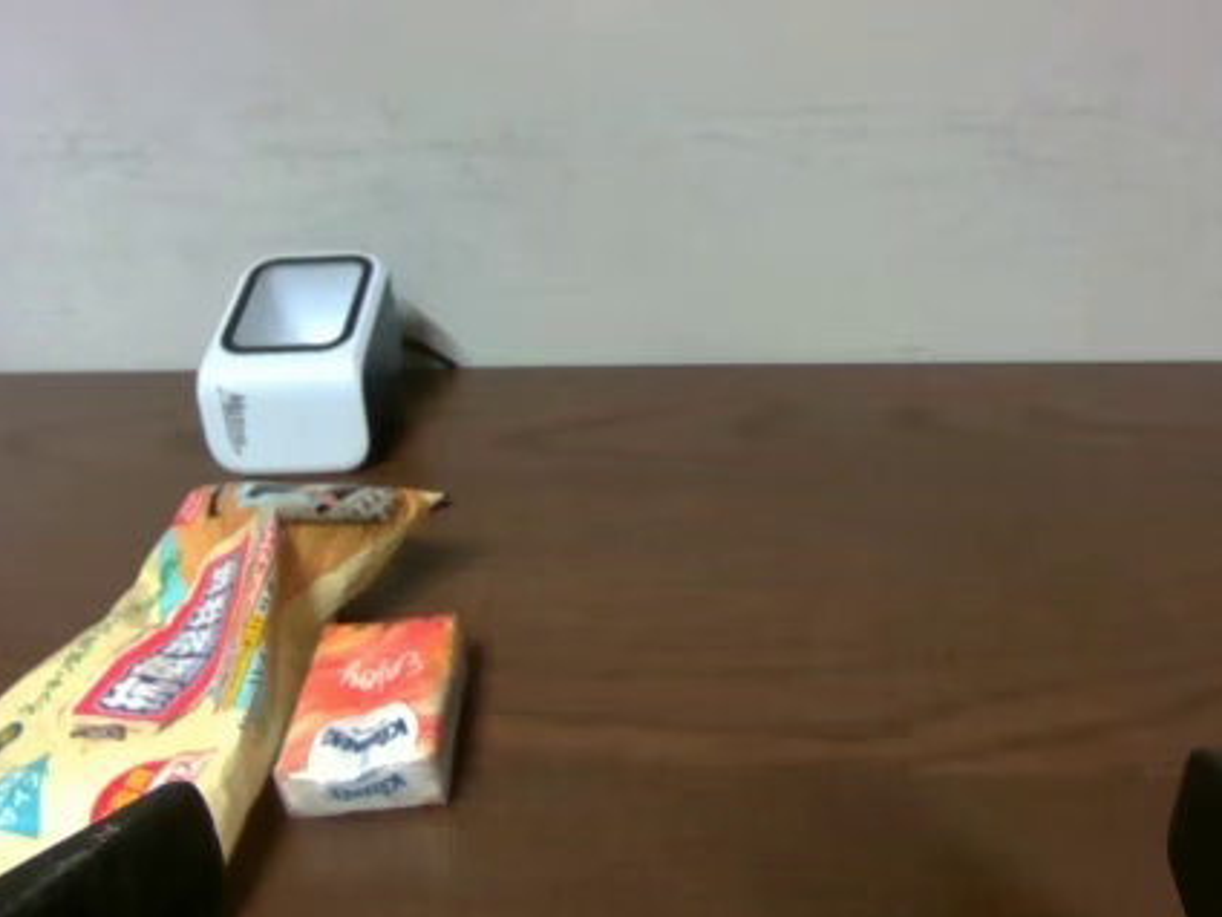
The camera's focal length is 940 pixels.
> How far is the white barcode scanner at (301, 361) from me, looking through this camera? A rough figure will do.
48 centimetres
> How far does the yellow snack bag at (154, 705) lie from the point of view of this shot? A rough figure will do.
30 centimetres
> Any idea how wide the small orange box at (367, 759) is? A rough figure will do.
5 centimetres
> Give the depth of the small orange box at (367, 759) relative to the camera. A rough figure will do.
29 centimetres
